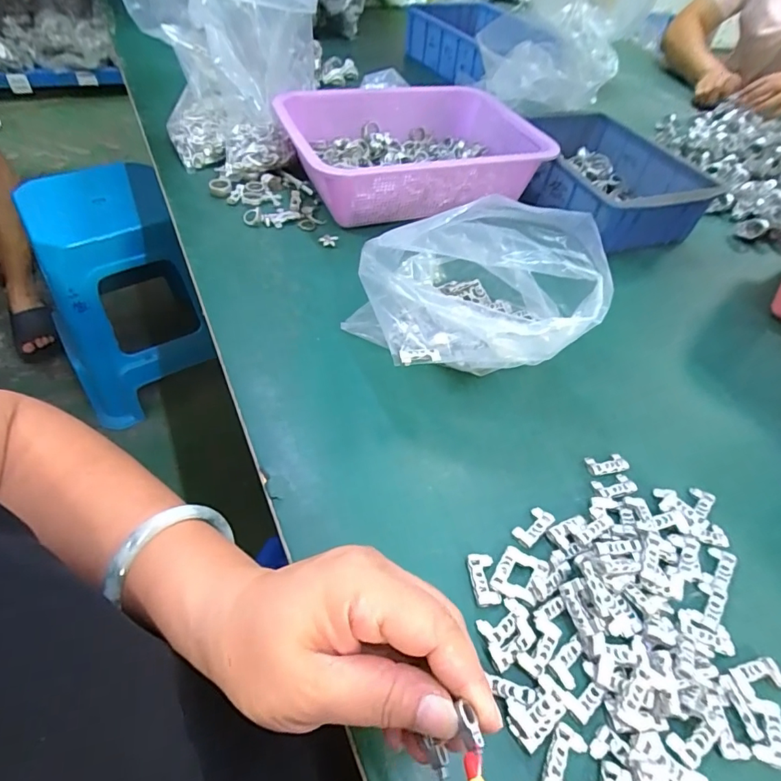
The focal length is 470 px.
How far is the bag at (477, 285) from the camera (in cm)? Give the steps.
Edges: (360, 281), (614, 283)
Physical span ≈ 20.9 cm
Span in the image = √((614 - 360)² + (283 - 281)²) = 254 px
Distance = focal length × physical span / span in the image = 470 × 20.9 / 254 = 38.7 cm
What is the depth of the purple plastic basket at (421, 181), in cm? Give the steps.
Edges: (300, 163), (558, 145)
Physical span ≈ 32.9 cm
Span in the image = √((558 - 300)² + (163 - 145)²) = 259 px
Distance = focal length × physical span / span in the image = 470 × 32.9 / 259 = 59.7 cm
